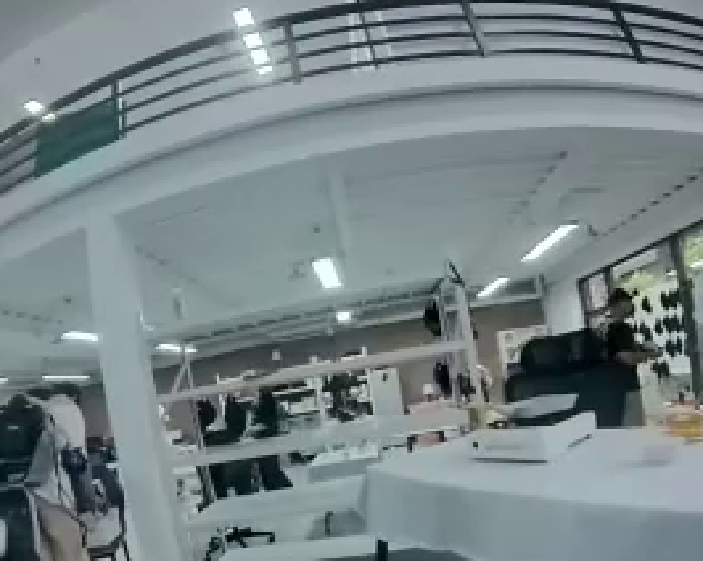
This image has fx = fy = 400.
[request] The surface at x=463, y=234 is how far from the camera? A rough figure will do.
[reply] 5.0 m
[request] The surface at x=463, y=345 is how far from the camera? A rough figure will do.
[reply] 2.2 m
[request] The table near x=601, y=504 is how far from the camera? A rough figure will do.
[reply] 0.6 m
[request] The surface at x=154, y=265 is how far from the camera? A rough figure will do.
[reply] 4.0 m
